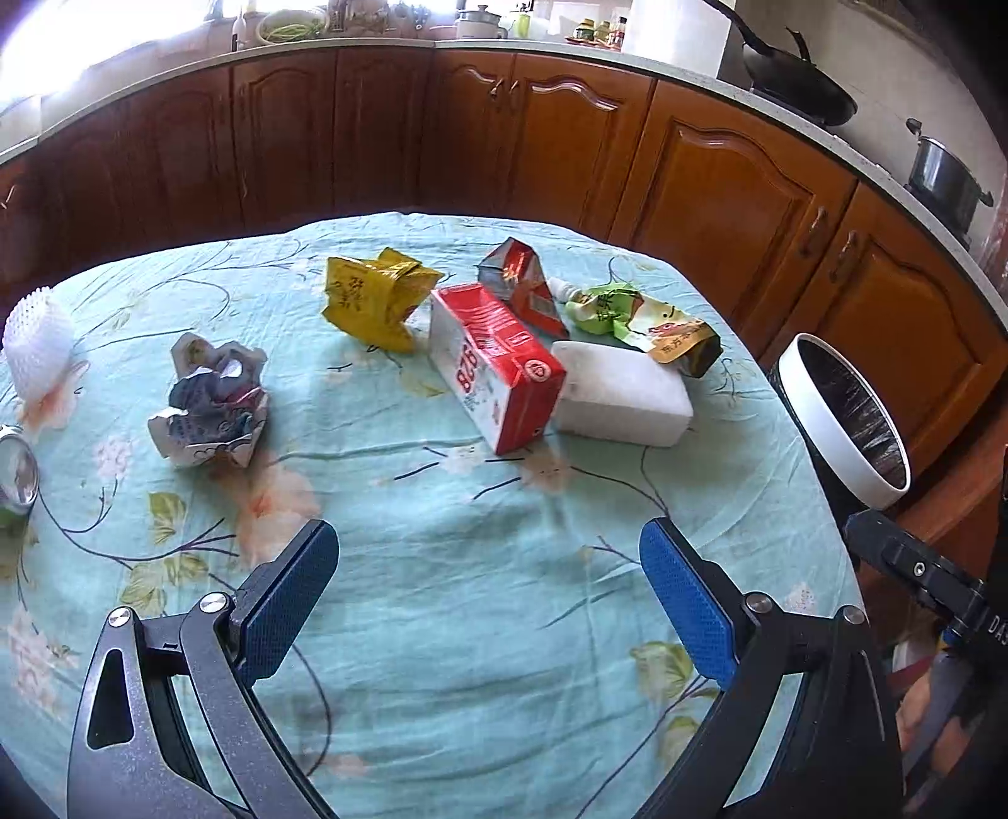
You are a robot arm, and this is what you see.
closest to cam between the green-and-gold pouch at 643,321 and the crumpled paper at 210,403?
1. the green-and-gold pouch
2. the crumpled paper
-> 2. the crumpled paper
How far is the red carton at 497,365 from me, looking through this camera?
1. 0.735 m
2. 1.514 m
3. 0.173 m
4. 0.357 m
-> 3. 0.173 m
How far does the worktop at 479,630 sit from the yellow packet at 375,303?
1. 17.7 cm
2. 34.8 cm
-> 1. 17.7 cm
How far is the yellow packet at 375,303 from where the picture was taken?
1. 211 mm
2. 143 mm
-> 1. 211 mm
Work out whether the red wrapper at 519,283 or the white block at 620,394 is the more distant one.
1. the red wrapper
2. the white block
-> 1. the red wrapper
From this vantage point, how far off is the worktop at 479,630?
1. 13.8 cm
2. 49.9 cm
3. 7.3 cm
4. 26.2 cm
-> 1. 13.8 cm
